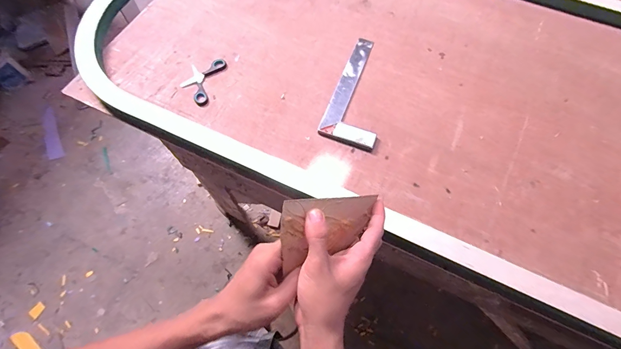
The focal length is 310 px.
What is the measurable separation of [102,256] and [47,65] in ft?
4.32

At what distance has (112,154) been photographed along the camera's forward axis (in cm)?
165.9

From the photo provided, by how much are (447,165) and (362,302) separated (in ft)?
2.98

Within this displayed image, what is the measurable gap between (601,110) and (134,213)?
5.729ft

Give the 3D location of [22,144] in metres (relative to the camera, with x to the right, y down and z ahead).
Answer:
(-1.522, -0.159, 1.655)

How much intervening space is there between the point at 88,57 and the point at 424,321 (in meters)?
1.45

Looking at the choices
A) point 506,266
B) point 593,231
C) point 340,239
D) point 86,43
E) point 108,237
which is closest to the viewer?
point 340,239

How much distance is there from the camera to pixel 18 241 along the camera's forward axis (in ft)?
4.82

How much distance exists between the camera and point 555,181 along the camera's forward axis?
2.100 ft

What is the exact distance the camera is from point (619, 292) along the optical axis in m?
0.56

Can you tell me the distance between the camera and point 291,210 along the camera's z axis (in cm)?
31.4

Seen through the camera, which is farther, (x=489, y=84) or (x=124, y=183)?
(x=124, y=183)

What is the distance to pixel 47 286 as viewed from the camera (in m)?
1.38

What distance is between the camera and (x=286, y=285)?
1.075 ft

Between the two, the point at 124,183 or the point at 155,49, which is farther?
the point at 124,183

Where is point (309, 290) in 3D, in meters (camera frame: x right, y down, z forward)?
(-0.001, 0.112, 0.303)

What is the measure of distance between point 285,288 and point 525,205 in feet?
1.78

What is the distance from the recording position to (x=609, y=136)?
2.220 feet

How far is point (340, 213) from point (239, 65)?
56.6 centimetres

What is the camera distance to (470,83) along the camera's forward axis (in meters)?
0.74

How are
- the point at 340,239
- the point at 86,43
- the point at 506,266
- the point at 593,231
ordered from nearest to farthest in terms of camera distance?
the point at 340,239
the point at 506,266
the point at 593,231
the point at 86,43

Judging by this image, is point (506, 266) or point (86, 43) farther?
point (86, 43)

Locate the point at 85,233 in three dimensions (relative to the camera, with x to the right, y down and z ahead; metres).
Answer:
(-1.067, 0.279, 1.488)
